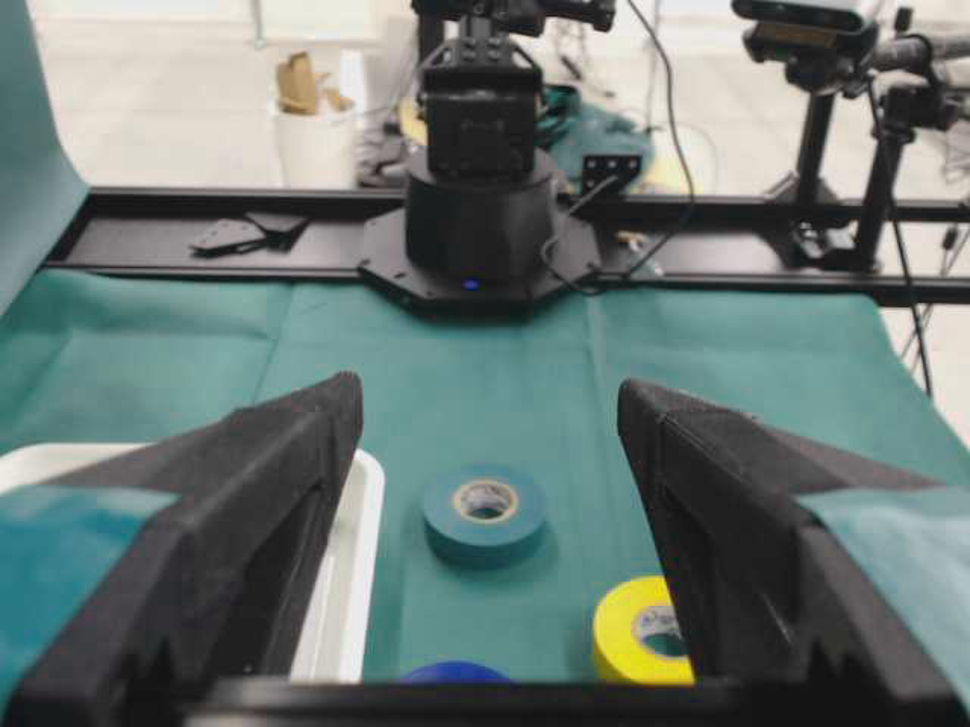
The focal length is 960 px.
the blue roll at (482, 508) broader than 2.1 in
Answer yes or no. yes
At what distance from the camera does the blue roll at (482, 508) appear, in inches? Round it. 22 in
